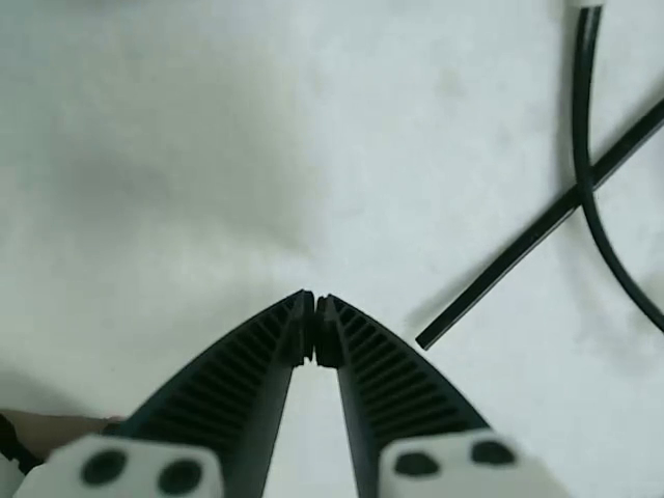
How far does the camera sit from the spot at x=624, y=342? It's 15.7cm away.
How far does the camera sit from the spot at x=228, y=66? It's 12.1cm away.
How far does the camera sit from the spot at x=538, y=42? It's 11.8cm away.
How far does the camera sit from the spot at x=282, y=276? It's 14.8cm away.
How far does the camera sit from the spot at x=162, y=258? It's 14.6cm away.
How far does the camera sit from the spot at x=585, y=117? It's 12.1cm away.
